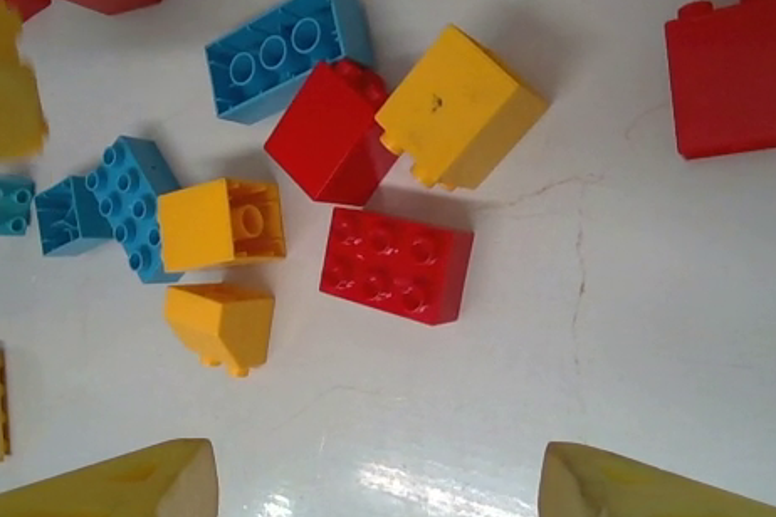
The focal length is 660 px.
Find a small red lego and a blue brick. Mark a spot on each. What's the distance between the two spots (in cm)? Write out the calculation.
Small red lego: pixel (739, 98), depth: about 17.4 cm
Blue brick: pixel (259, 64), depth: about 25.6 cm
Offset across the image: about 14.4 cm
Depth offset = 25.6 - 17.4 = 8.2 cm
Distance = sqrt(offset across the image^2 + depth offset^2) = sqrt(14.4^2 + 8.2^2) = 16.6 cm
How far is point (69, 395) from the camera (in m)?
0.348
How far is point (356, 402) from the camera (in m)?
0.253
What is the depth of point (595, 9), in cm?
20.9
